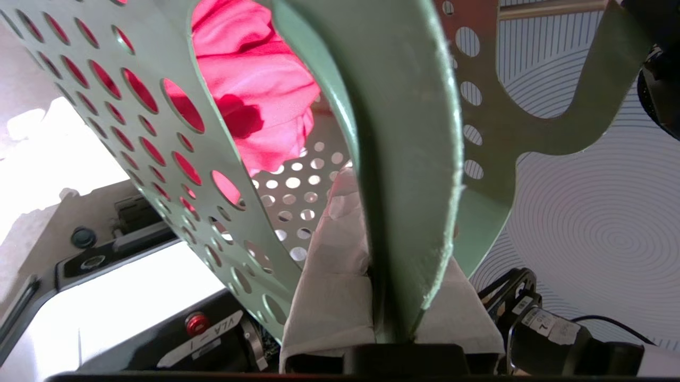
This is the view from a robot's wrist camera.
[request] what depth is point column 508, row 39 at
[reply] 0.668 meters
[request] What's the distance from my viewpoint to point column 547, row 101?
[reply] 0.667 meters
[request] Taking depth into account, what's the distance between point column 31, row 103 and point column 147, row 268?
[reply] 0.328 meters
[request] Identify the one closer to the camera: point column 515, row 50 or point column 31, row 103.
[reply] point column 31, row 103
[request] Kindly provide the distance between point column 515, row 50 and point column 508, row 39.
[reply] 0.025 meters
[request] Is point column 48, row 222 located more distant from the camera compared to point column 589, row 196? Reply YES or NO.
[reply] NO
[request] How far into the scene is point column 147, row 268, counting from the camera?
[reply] 0.398 meters
